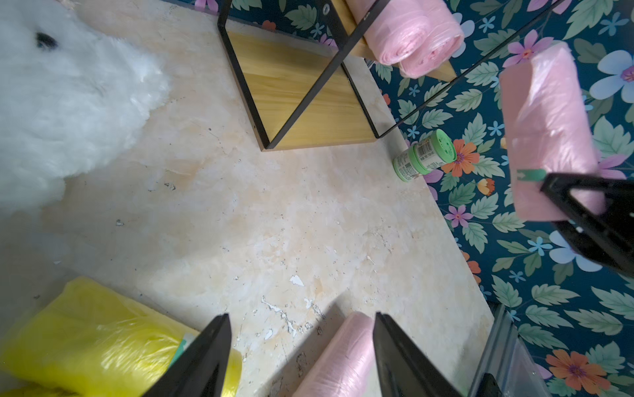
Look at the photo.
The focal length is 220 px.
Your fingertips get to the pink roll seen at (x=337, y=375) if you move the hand 3.1cm to the right, 15.5cm down and 6.0cm forward.
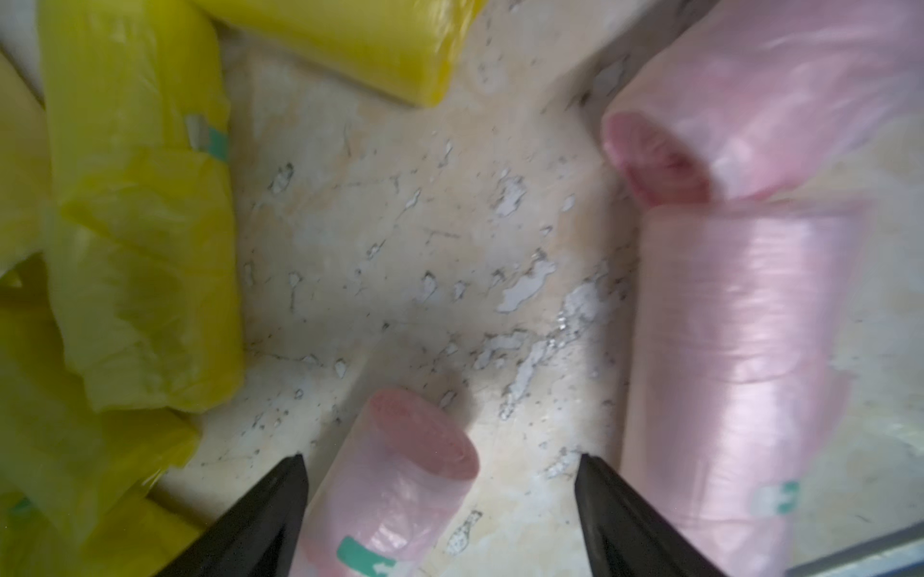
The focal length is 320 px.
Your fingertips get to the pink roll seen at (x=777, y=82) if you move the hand 8.0cm to the right, 9.5cm up and 2.9cm forward.
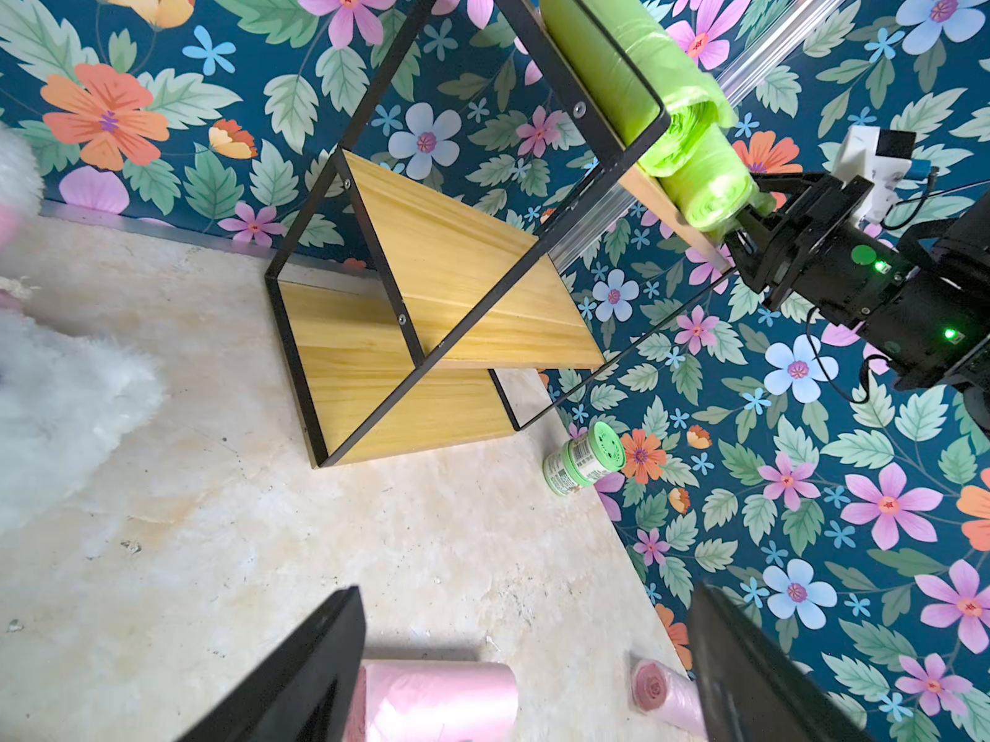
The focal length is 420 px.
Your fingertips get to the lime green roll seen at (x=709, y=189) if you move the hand 11.2cm to the right, 6.7cm up and 22.6cm forward.
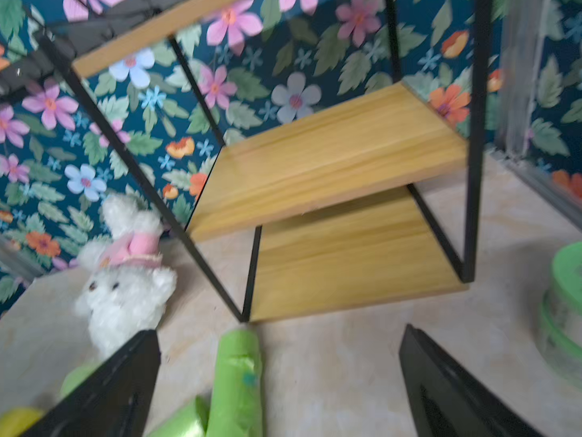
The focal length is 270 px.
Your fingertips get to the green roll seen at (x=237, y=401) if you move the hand 4.1cm to the left, 20.5cm down and 8.9cm forward.
